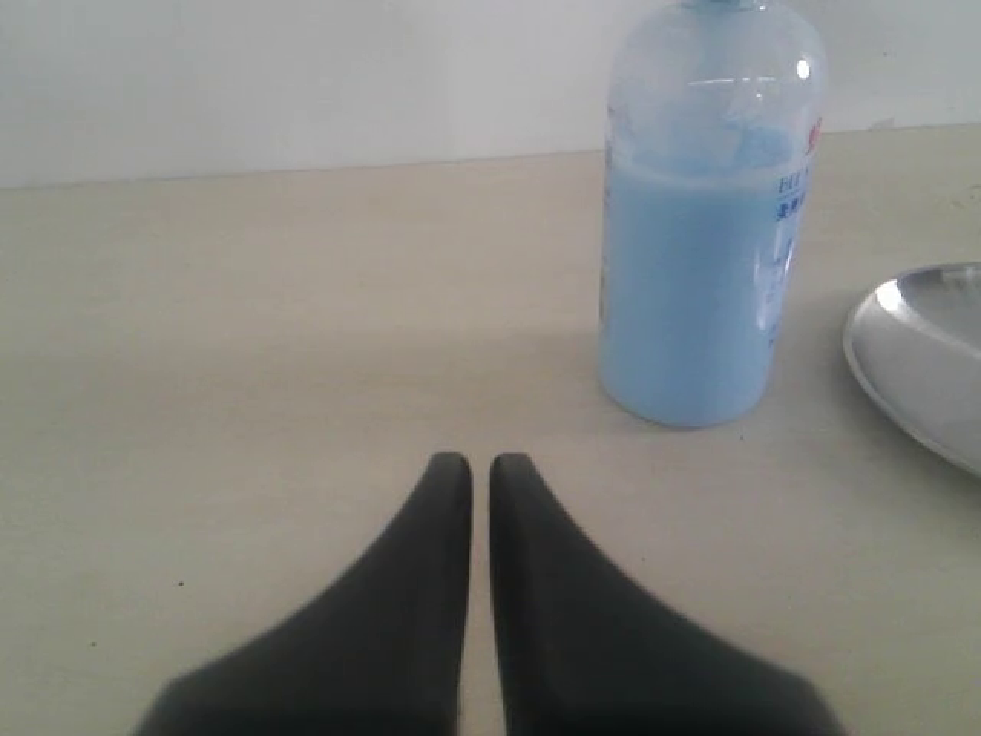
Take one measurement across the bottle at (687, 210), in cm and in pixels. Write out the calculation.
True size ~ 7.9 cm
Edges: (604, 202), (800, 221)
Apparent size = sqrt((800 - 604)**2 + (221 - 202)**2) = 197 px
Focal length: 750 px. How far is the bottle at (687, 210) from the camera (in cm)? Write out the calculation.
Distance = focal length * true size / apparent size = 750 * 7.9 / 197 = 30.1 cm
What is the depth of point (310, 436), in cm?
38.5
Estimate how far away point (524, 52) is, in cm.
60.7
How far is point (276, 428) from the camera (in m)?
0.39
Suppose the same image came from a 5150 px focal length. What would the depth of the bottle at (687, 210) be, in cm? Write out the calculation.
Distance = focal length * true size / apparent size = 5150 * 7.9 / 197 = 206.5 cm
